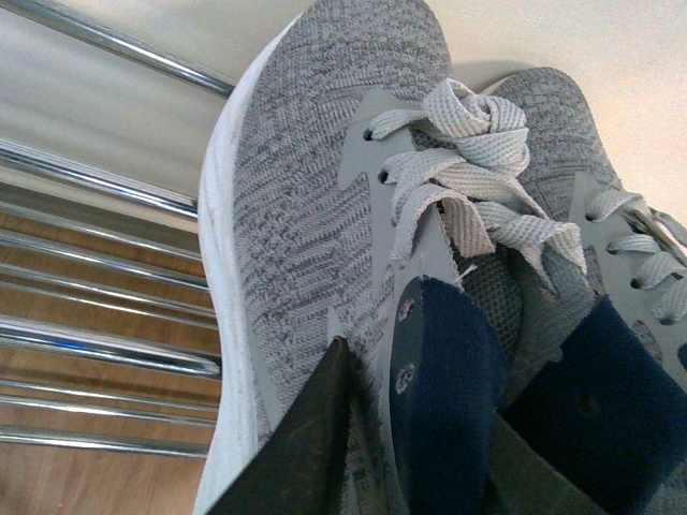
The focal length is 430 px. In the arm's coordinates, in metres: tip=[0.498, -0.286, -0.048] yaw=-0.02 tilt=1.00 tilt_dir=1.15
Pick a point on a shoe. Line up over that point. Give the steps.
Shoe: pixel (636, 263)
Where the gripper would land: (380, 353)
Error right in the image ≈ 0.080 m
Error up in the image ≈ 0.032 m
Image right, in the arm's axes = (cos(yaw), sin(yaw)) = (cos(-0.02), sin(-0.02)) = (1.000, -0.020)
Image up, in the arm's axes = (-sin(yaw), cos(yaw)) = (0.020, 1.000)
Move = error right × image right + error up × image up = 0.080 × (1.000, -0.020) + 0.032 × (0.020, 1.000) = (0.081, 0.030) m
New position = tip + move = (0.498, -0.286) + (0.081, 0.030) = (0.579, -0.256) m
Length of the move = √(0.081² + 0.030²) = 0.086 m
Lined up before the move (within 0.02 m)? 0.086 ≥ 0.02, so no
